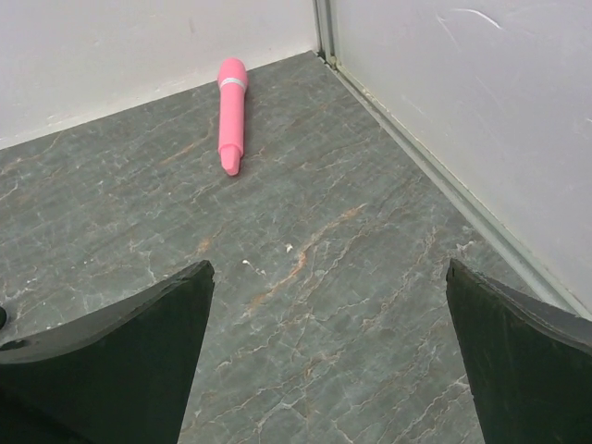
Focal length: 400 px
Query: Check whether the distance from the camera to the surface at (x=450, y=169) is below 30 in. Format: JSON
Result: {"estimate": true}
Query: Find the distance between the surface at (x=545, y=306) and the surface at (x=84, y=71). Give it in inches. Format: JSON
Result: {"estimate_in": 27.3}
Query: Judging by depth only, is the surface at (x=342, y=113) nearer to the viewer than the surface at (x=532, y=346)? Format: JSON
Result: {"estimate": false}
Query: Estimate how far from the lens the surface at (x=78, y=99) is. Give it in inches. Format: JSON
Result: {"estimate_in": 25.5}
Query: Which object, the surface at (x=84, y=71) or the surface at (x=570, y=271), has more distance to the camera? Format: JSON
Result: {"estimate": "surface at (x=84, y=71)"}
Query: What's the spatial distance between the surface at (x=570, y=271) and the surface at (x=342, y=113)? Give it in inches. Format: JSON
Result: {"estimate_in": 13.7}
